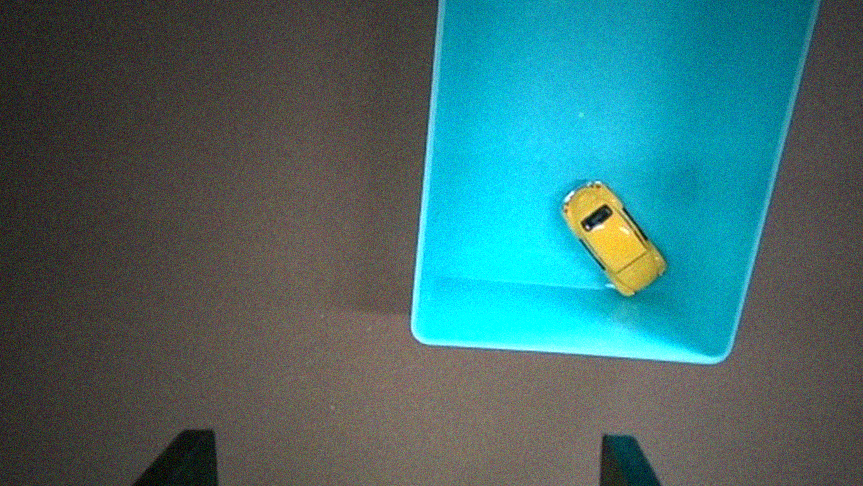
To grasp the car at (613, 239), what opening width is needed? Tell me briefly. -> Around 45 mm across.
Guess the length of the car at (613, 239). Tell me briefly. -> It measures roughly 104 mm.
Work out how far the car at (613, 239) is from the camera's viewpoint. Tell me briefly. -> Approximately 532 mm.
